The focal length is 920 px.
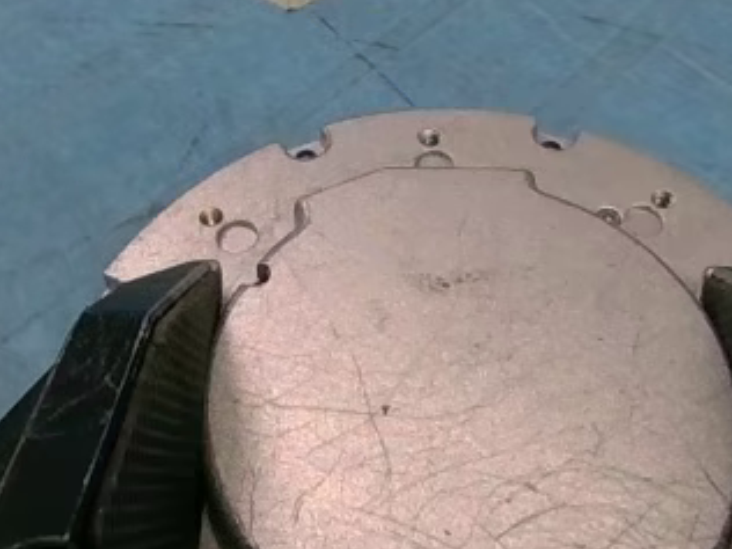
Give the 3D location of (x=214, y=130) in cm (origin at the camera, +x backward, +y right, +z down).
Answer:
(-17.8, -3.0, -2.8)

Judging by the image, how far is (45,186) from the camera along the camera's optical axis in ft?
0.55

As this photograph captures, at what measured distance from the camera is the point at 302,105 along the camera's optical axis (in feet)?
0.60

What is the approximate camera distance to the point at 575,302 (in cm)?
9.9

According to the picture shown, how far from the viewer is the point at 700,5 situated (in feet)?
0.68

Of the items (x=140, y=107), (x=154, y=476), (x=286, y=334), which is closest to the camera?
(x=154, y=476)

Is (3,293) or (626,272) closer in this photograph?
(626,272)

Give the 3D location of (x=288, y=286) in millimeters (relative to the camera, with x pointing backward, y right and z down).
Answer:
(-101, -8, 1)

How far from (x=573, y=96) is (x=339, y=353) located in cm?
11.3

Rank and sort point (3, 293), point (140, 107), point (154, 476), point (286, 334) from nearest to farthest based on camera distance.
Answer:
point (154, 476) < point (286, 334) < point (3, 293) < point (140, 107)

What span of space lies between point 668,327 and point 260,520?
0.152 ft

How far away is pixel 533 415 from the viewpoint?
91mm

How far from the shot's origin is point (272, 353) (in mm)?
96

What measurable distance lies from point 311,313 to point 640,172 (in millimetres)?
49

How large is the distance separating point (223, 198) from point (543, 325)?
0.04 metres

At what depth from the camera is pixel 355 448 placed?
8.9cm

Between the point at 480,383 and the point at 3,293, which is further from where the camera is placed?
the point at 3,293

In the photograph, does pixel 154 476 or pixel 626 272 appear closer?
pixel 154 476

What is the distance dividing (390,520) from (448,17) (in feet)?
0.47

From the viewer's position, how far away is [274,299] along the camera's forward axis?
10.0cm

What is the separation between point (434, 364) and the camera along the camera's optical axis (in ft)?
0.31

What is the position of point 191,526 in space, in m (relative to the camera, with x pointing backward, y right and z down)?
(-0.086, -0.016, 0.023)

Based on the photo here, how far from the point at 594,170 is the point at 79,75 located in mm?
115
